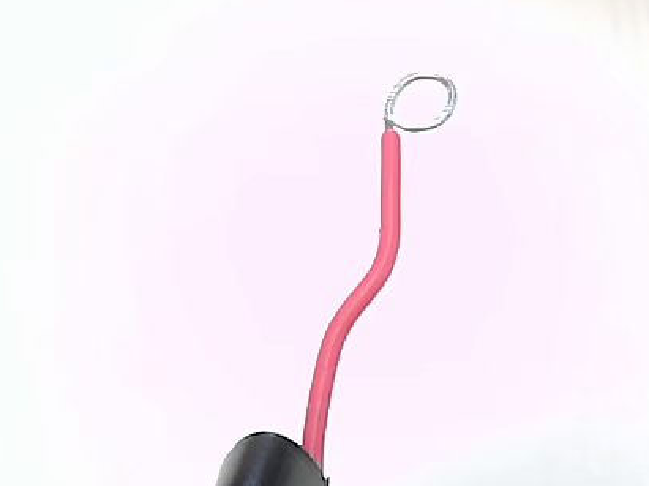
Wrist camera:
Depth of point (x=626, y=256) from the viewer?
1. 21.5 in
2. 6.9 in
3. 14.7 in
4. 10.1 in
4. 10.1 in
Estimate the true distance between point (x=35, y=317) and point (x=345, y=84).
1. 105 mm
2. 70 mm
1. 105 mm
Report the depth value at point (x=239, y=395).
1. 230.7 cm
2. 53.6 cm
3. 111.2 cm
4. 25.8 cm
4. 25.8 cm
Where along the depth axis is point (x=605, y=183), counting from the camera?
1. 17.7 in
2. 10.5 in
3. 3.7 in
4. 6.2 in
2. 10.5 in
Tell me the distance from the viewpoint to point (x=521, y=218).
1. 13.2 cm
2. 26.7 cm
2. 26.7 cm
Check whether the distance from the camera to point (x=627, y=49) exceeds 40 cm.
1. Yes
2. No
2. No
